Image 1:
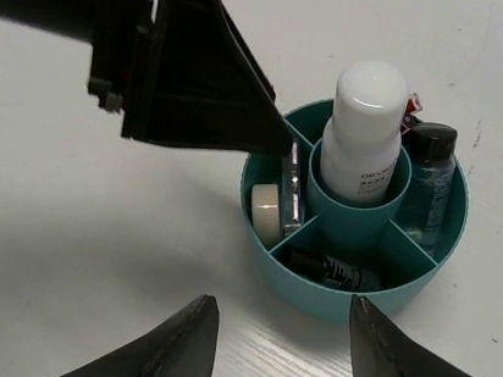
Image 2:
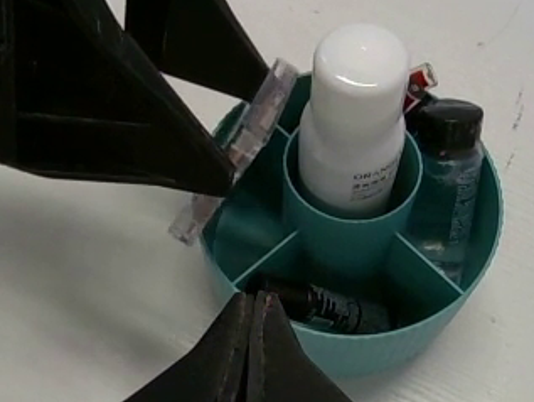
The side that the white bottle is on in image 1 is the right.
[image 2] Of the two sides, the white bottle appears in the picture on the right.
